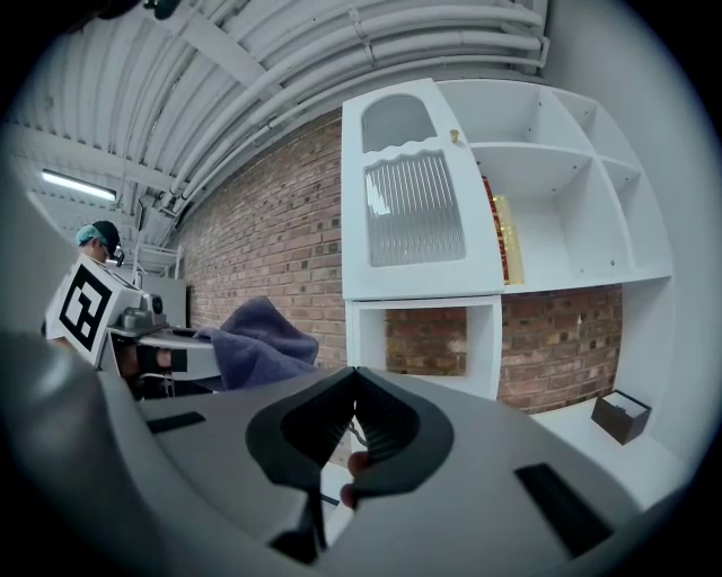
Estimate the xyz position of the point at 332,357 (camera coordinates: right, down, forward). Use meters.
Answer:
(-0.119, 0.315, 0.699)

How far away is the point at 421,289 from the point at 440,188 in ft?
0.659

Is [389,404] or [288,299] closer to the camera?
[389,404]

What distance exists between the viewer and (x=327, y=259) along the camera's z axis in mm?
743

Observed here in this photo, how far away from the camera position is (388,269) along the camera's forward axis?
311mm

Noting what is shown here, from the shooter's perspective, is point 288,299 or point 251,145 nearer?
point 288,299

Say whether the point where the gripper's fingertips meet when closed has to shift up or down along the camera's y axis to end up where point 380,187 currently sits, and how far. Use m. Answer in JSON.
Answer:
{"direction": "up", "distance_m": 0.263}

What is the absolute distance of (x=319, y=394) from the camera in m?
0.068

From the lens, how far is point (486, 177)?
0.322 metres

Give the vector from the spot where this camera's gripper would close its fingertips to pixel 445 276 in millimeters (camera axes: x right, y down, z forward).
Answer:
(152, -68, 165)

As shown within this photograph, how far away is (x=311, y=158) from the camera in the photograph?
84.9 cm

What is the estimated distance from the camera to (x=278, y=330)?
0.555 feet

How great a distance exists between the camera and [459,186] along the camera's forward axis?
26.8 cm

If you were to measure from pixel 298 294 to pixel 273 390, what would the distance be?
77.3 cm

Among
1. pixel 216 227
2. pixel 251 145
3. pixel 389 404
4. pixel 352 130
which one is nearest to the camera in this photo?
pixel 389 404

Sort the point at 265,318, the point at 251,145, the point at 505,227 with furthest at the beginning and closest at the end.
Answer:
the point at 251,145 → the point at 505,227 → the point at 265,318

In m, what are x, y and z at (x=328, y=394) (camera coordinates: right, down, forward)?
(-0.015, 0.054, 0.074)

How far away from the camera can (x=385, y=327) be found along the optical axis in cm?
62.5

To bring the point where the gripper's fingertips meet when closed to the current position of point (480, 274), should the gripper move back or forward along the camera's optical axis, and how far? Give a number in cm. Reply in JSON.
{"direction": "forward", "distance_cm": 14.3}

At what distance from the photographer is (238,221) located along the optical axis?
108.8 cm

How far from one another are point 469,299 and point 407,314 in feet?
1.115

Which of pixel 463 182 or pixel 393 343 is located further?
pixel 393 343

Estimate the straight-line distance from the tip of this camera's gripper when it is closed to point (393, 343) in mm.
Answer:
545

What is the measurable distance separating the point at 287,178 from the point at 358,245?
93.3 cm

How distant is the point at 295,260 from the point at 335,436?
0.831 meters

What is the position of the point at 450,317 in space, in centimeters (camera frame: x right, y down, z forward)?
(31.4, 11.1, 54.1)

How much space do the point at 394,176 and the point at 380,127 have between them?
0.566ft
